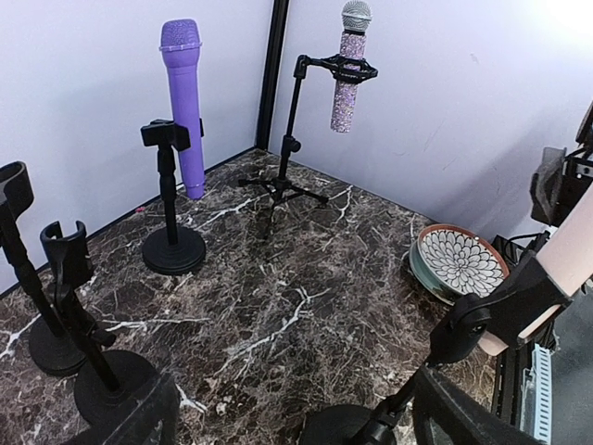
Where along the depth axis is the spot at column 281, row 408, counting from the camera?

33.2 cm

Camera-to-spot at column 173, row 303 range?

43.0 cm

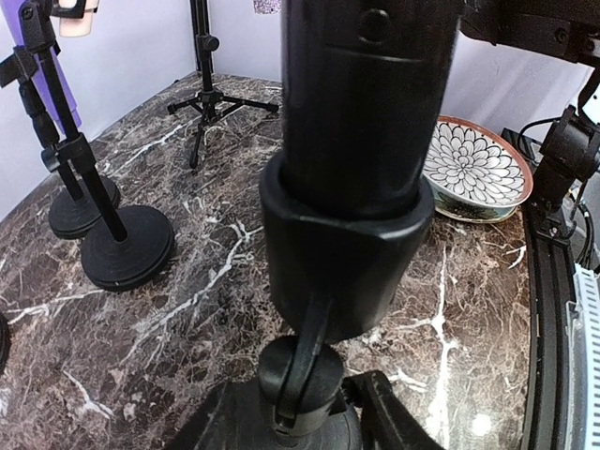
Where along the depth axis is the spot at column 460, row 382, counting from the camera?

23.7 cm

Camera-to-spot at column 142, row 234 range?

32.3 cm

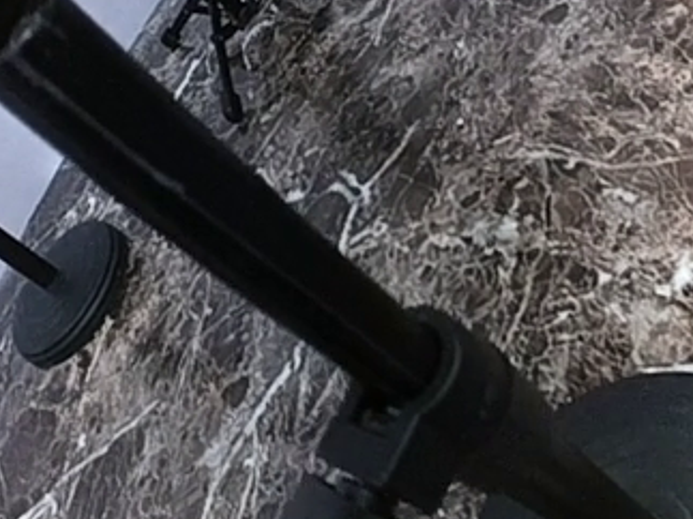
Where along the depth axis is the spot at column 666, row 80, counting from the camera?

29.0 cm

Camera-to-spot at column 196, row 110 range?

52.5 cm

